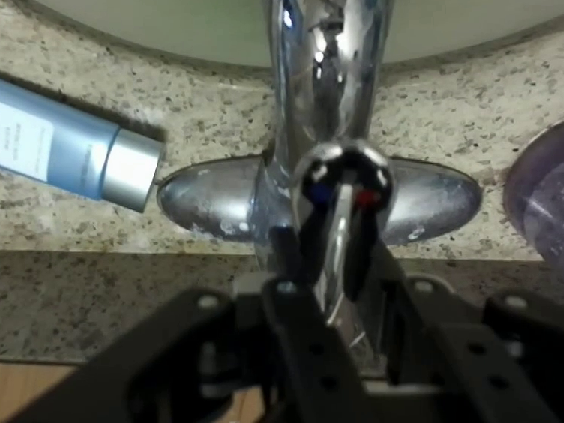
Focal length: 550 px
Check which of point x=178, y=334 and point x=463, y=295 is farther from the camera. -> Point x=463, y=295 is the more distant one.
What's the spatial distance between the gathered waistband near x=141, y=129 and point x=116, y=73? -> I can't see the gathered waistband here.
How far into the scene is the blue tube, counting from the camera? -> Approximately 242 mm.
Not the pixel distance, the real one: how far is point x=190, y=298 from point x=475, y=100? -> Roughly 184 mm in a straight line.
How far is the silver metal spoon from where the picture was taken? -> I don't see a silver metal spoon.
